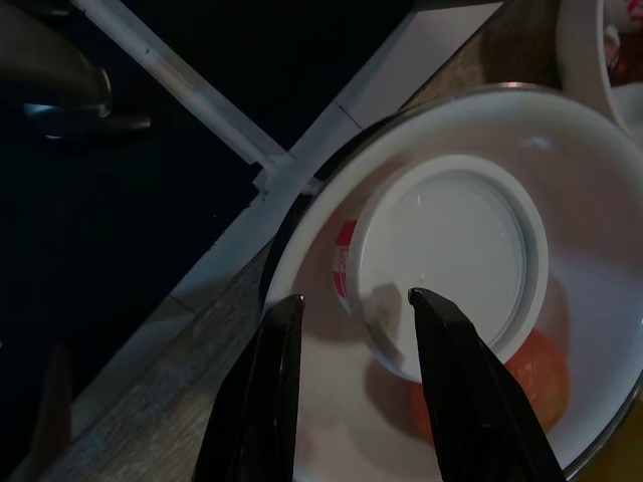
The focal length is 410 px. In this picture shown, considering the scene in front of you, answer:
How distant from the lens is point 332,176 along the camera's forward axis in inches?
4.31

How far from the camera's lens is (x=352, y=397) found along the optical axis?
0.509 feet

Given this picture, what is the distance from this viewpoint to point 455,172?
0.118 metres

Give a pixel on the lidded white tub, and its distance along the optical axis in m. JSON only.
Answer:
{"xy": [442, 261], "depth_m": 0.127}

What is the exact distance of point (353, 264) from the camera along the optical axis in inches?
4.57

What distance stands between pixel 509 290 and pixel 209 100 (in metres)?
0.732

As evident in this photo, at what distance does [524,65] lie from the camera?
0.625 feet

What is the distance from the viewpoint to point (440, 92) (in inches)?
7.07

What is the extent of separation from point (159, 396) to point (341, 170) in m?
0.128

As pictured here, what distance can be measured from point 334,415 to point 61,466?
11.6cm

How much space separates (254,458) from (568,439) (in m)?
0.141

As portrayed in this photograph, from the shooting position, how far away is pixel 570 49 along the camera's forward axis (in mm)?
166

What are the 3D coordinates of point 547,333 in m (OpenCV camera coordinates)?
(0.093, 0.040, 0.167)

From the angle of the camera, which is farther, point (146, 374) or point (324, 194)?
point (146, 374)

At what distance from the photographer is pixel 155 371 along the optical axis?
0.552ft

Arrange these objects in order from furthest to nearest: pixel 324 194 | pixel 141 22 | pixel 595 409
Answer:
pixel 141 22, pixel 595 409, pixel 324 194

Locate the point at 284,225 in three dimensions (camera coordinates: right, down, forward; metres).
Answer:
(-0.010, -0.003, 0.115)

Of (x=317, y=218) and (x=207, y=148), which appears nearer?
(x=317, y=218)
